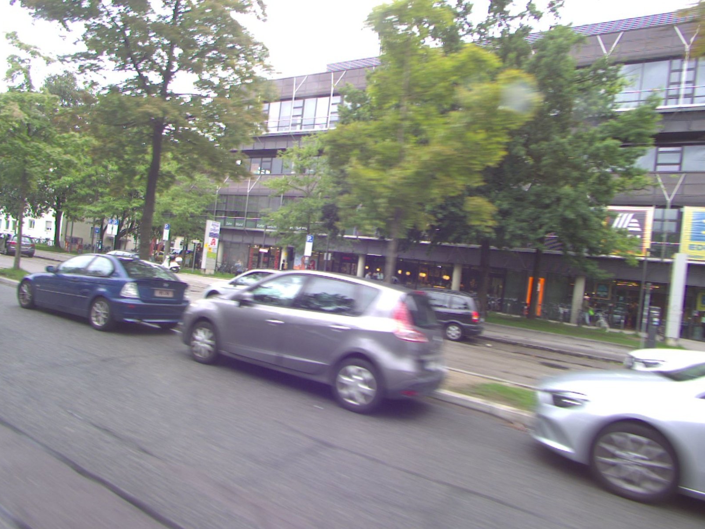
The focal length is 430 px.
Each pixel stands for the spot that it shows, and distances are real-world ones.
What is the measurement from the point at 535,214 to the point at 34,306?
16.5 meters

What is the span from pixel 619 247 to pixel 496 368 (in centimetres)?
1095

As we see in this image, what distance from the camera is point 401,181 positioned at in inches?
305

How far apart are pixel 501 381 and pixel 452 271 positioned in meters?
25.9

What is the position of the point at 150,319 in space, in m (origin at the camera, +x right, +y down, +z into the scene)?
(-3.83, 1.00, 8.04)

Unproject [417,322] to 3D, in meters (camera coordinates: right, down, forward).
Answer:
(0.76, 0.67, 5.19)

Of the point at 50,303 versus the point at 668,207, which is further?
the point at 668,207

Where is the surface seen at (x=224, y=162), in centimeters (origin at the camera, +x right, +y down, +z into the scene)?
(-376, -289, 1270)

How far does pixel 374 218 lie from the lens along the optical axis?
332 inches

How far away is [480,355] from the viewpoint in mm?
12085

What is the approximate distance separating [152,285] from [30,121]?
1111 cm

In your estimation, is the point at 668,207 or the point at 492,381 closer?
the point at 492,381

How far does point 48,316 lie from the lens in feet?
27.9

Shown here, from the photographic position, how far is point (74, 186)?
38068 mm

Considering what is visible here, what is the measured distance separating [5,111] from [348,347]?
1472cm

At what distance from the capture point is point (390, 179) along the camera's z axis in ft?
24.2

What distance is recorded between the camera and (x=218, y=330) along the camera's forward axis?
21.0 ft

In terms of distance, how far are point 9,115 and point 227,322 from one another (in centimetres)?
1225

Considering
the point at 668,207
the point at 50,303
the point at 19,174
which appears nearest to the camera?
the point at 50,303

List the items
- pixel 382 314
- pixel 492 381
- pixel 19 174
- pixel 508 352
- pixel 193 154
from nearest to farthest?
pixel 382 314 → pixel 492 381 → pixel 193 154 → pixel 508 352 → pixel 19 174

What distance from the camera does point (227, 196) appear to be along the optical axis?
42276 mm

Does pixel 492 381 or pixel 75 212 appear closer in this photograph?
pixel 492 381

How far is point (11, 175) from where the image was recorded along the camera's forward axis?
1487 centimetres
